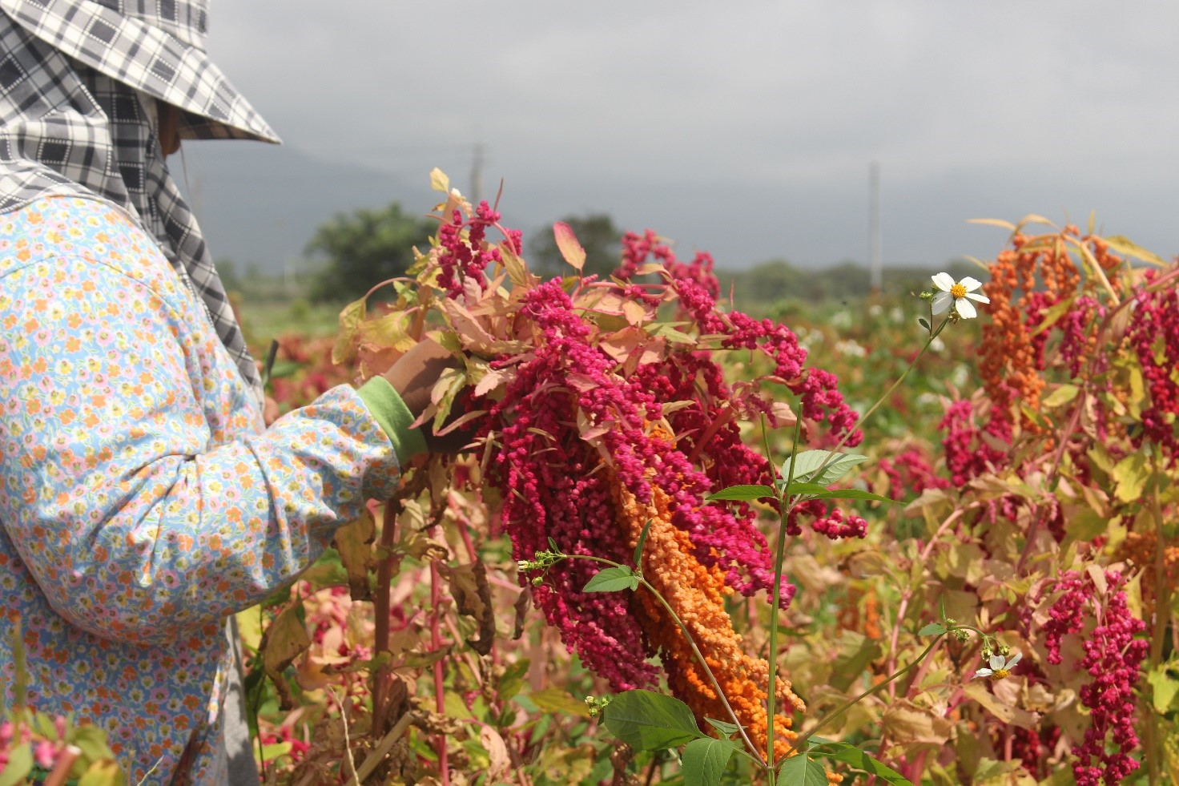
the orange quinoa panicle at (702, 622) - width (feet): 0.3
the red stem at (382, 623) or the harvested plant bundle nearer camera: harvested plant bundle
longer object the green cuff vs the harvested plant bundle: harvested plant bundle
